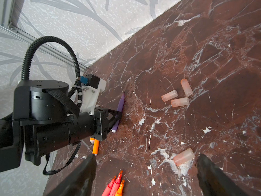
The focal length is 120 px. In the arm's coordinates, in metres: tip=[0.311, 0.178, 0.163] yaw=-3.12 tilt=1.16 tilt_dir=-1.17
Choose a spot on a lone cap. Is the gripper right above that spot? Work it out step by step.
Lone cap: pixel (184, 157)
Where the gripper would land: (203, 163)
Gap right in the image ≈ -0.027 m
Gap up in the image ≈ 0.011 m
Image right, in the arm's axes = (cos(yaw), sin(yaw)) = (cos(-3.12), sin(-3.12)) = (-1.000, -0.022)
Image up, in the arm's axes = (-sin(yaw), cos(yaw)) = (0.022, -1.000)
Move = gap right × image right + gap up × image up = -0.027 × (-1.000, -0.022) + 0.011 × (0.022, -1.000) = (0.027, -0.010) m
Target = tip + move = (0.311, 0.178) + (0.027, -0.010) = (0.338, 0.168) m
Length of the move = √(0.027² + (-0.010)²) = 0.029 m
Lined up (within 0.02 m)? 0.029 ≥ 0.02, so no
